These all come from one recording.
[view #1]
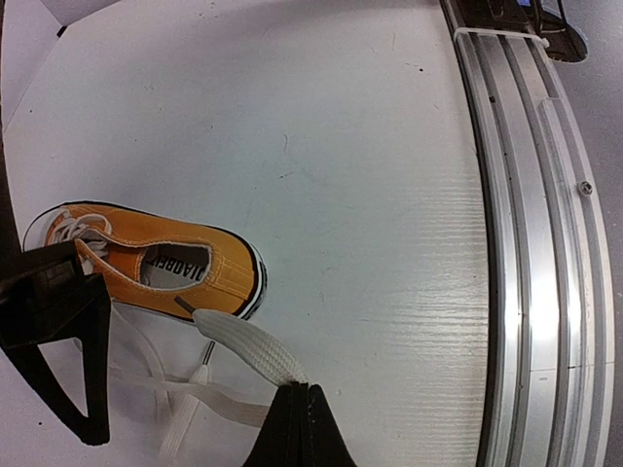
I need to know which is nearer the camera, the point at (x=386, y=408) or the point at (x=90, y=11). The point at (x=386, y=408)
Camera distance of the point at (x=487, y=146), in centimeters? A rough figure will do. Roughly 21 centimeters
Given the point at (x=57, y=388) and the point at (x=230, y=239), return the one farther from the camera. The point at (x=230, y=239)
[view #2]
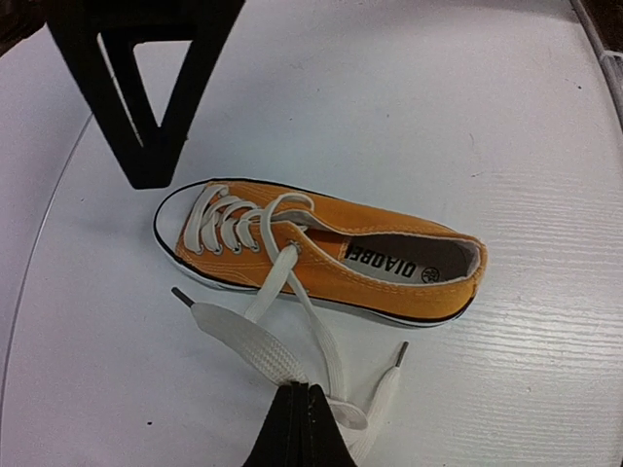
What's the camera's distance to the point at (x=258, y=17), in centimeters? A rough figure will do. Roughly 39 centimeters
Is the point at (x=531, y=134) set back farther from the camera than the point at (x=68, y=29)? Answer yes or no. Yes
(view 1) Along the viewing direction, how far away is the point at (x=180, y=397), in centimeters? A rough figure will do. Roughly 20 centimeters
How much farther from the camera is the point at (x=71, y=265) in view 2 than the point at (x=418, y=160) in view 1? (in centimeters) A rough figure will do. 12 centimeters
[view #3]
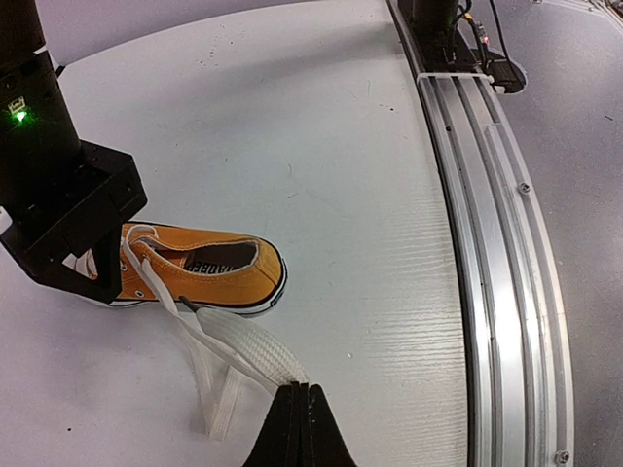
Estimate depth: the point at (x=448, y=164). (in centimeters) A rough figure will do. Roughly 30 centimeters
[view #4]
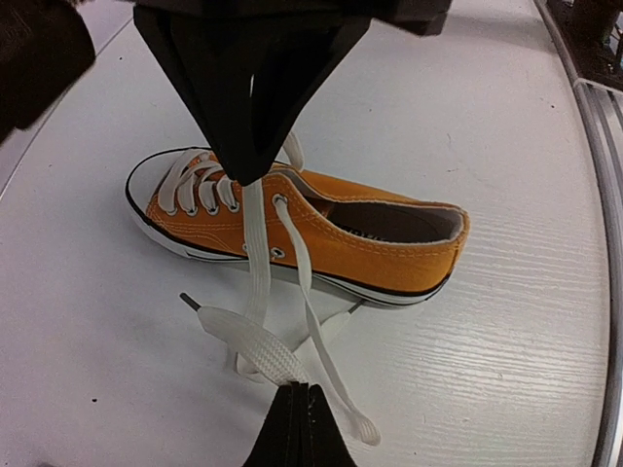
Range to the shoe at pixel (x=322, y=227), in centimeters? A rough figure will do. Roughly 17 centimeters
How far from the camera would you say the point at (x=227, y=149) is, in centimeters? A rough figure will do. Roughly 11 centimeters
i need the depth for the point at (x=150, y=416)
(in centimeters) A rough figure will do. Roughly 19 centimeters
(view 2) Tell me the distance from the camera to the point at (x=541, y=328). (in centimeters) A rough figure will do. Roughly 17 centimeters
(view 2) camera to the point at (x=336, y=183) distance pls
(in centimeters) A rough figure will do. Roughly 26 centimeters
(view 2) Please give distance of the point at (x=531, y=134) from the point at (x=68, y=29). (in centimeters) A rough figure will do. Roughly 29 centimeters
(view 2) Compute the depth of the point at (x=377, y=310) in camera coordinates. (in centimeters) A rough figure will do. Roughly 18 centimeters
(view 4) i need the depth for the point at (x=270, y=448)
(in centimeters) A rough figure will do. Roughly 6 centimeters
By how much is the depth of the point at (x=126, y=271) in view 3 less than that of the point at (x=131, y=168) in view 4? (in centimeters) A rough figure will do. 5 centimeters
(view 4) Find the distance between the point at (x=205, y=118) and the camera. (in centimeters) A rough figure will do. Roughly 10 centimeters
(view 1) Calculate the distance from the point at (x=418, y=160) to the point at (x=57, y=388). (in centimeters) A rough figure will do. Roughly 27 centimeters
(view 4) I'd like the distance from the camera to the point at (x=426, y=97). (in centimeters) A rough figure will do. Roughly 28 centimeters
